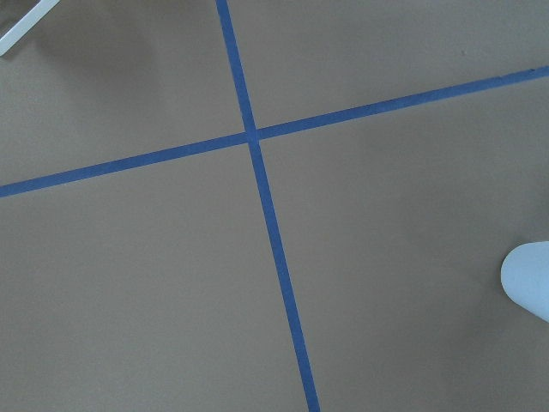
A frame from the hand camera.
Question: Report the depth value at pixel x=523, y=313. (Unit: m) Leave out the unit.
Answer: 0.360

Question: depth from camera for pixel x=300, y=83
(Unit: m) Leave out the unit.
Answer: 0.359

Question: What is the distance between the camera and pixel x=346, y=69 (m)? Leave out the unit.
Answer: 0.360

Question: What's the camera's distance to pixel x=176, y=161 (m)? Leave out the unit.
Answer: 0.355

